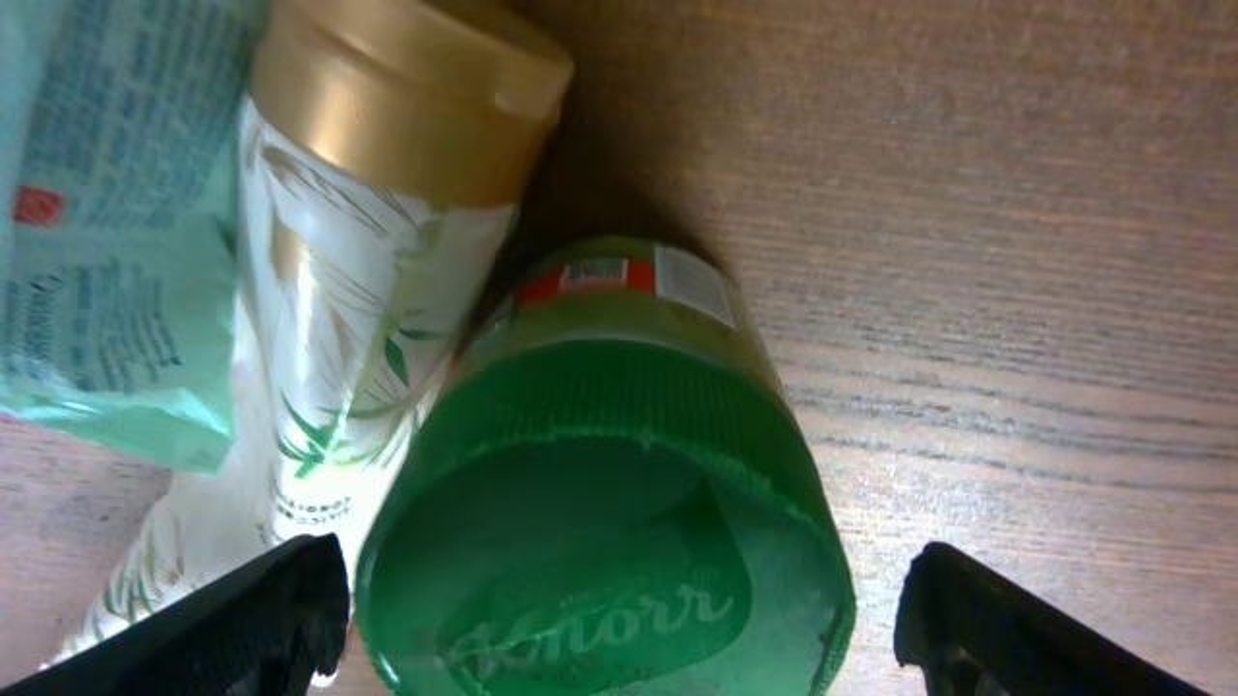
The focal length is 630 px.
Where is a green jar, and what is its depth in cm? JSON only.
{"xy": [604, 551], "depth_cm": 7.7}
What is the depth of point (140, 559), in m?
0.158
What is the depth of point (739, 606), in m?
0.080
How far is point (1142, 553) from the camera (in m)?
0.177
